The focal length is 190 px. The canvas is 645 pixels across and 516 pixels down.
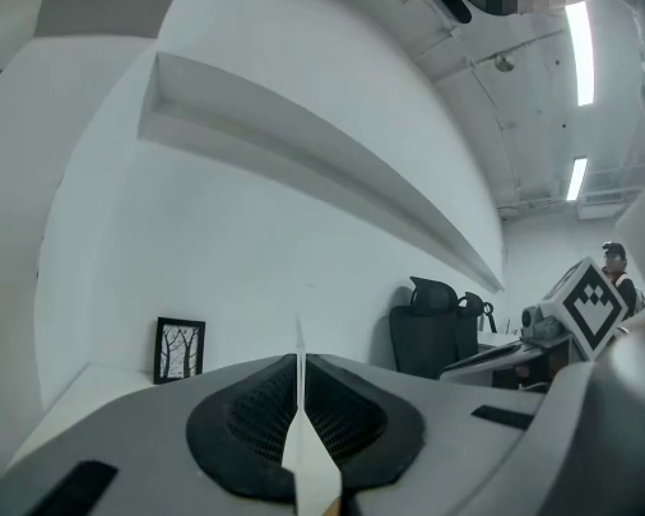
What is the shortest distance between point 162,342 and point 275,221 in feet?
1.40

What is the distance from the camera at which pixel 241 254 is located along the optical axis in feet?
1.55

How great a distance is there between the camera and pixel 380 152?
0.61 metres

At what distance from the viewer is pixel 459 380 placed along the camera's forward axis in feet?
0.48

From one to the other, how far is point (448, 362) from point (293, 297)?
3.180 feet

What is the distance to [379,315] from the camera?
2.629 feet

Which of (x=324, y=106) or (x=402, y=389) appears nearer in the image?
(x=402, y=389)

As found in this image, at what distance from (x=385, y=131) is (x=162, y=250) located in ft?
2.69

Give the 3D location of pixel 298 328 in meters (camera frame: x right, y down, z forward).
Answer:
(-0.068, 0.212, 0.558)

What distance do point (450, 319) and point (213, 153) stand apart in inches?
53.63

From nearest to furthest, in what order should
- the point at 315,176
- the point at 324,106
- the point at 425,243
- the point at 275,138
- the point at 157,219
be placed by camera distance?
the point at 157,219, the point at 324,106, the point at 275,138, the point at 315,176, the point at 425,243

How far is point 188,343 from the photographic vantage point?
14.08 inches

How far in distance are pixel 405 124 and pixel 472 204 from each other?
3.703 feet

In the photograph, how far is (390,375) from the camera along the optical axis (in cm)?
7.9

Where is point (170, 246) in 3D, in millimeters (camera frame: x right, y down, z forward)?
(-349, -28, 364)

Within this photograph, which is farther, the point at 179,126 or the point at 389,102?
the point at 389,102

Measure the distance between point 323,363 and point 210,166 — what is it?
1.765 feet

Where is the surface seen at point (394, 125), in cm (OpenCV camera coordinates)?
(31.2, -55.0, 70.1)

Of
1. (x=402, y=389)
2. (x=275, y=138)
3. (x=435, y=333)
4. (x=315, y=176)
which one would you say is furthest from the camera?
(x=435, y=333)

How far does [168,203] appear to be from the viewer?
1.198ft

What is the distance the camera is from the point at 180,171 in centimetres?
38.2

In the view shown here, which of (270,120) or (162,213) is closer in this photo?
(162,213)

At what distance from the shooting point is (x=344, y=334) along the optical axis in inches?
26.61
